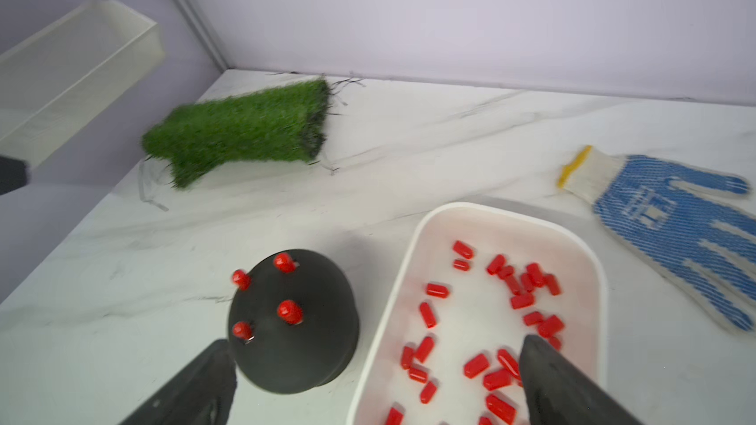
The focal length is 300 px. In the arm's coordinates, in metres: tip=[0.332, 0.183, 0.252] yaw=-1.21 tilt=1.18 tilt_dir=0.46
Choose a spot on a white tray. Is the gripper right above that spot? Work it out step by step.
White tray: pixel (385, 320)
Going straight down, the gripper lands at: (430, 419)
Error right in the image ~ -0.028 m
Error up in the image ~ 0.062 m
Image right, in the arm's axes = (cos(yaw), sin(yaw)) = (cos(-1.21), sin(-1.21)) = (0.353, -0.936)
Image up, in the arm's axes = (-sin(yaw), cos(yaw)) = (0.936, 0.353)
Move = error right * image right + error up * image up = -0.028 * (0.353, -0.936) + 0.062 * (0.936, 0.353) = (0.048, 0.048) m
Target = tip + move = (0.332, 0.183) + (0.048, 0.048) = (0.380, 0.231) m
Distance to move = sqrt(0.048**2 + 0.048**2) = 0.068 m
Lined up (within 0.02 m)? 0.068 >= 0.02, so no
